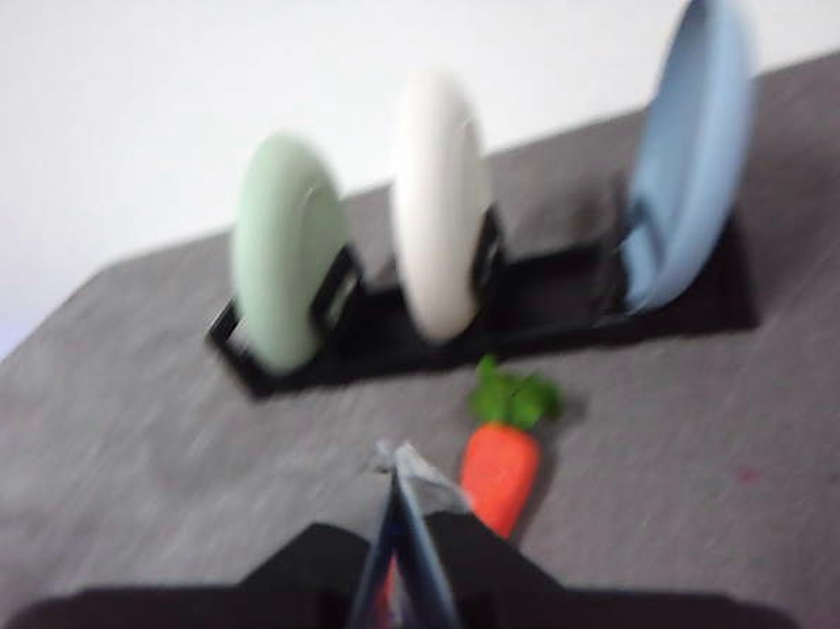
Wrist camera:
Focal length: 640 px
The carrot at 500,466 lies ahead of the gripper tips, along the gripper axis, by 19.5 cm.
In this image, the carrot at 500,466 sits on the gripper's right.
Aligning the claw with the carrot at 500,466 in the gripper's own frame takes 5.9 cm right and 12.4 cm down.
